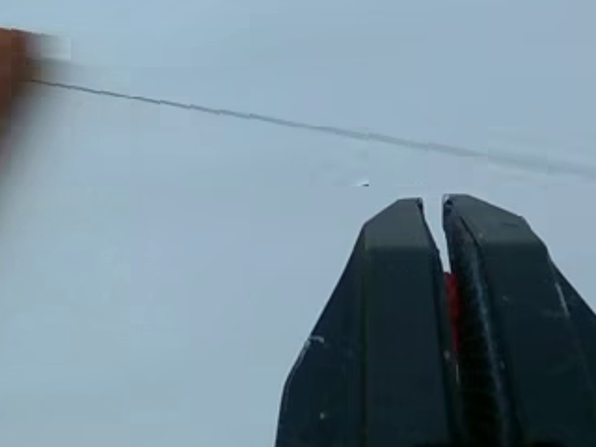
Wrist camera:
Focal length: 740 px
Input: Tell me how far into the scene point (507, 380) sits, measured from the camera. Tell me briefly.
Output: Maybe 6.3 centimetres.
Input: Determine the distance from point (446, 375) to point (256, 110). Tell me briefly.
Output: Best guess: 20.4 centimetres.
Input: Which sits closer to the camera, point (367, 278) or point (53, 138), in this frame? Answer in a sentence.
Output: Pretty sure it's point (367, 278).
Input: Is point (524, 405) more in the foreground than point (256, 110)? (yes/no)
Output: Yes.
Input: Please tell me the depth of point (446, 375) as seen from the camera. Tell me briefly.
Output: Roughly 6.4 centimetres.
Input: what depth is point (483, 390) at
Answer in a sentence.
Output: It's roughly 6.7 centimetres from the lens.
